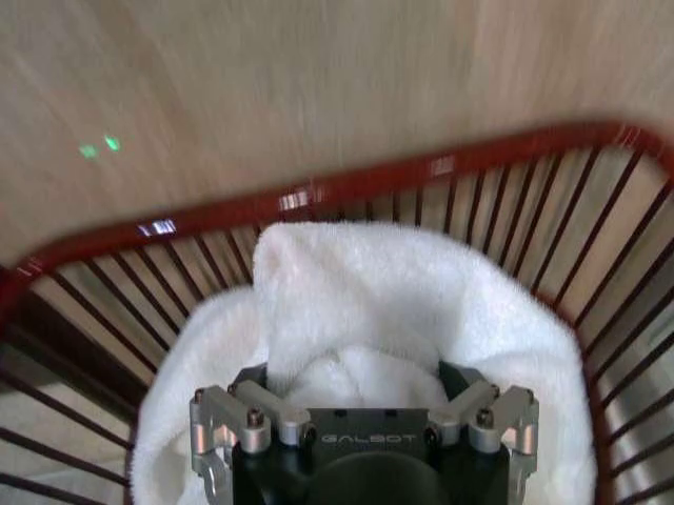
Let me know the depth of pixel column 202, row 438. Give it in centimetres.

14.6 centimetres

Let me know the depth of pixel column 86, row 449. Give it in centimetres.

25.6 centimetres

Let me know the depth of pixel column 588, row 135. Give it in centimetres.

20.1 centimetres

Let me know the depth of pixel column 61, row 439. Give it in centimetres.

24.2 centimetres

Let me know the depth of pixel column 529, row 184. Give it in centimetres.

22.0 centimetres

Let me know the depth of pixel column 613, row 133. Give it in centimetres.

20.2 centimetres

